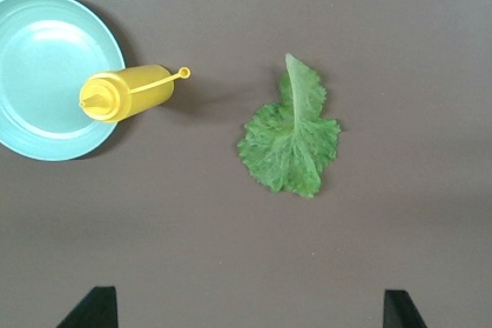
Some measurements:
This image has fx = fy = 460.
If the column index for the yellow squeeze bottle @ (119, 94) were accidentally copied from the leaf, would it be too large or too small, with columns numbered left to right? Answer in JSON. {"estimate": "too large"}
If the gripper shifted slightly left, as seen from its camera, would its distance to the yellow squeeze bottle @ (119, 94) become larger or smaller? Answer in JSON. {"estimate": "smaller"}
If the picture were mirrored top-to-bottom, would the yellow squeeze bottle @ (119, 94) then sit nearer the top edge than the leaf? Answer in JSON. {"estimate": "no"}
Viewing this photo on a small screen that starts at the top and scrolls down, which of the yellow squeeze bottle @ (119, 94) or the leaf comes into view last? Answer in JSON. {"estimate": "the leaf"}
